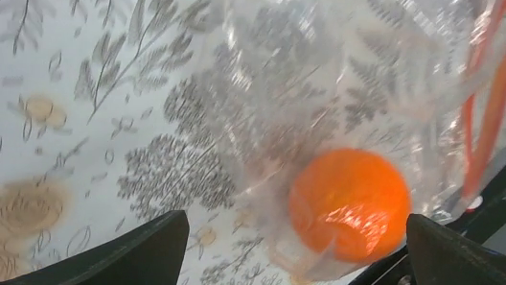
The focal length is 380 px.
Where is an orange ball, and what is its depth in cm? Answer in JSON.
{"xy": [350, 198], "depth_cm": 21.2}
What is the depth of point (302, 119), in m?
0.243
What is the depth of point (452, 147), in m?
0.344
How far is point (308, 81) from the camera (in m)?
0.232
